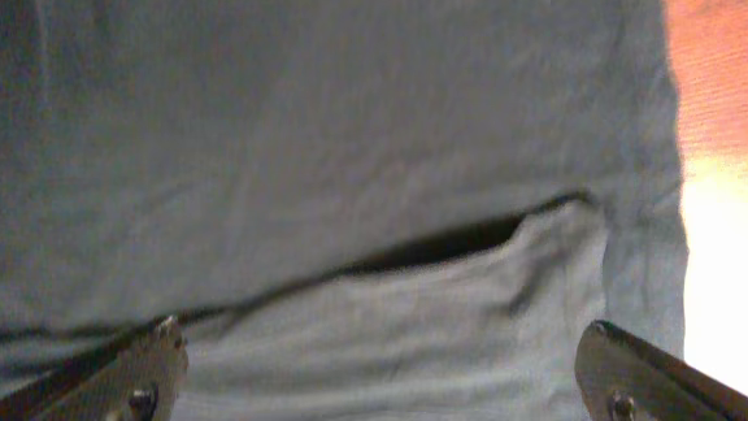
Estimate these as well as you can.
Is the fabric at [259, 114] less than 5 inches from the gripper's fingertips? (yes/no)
no
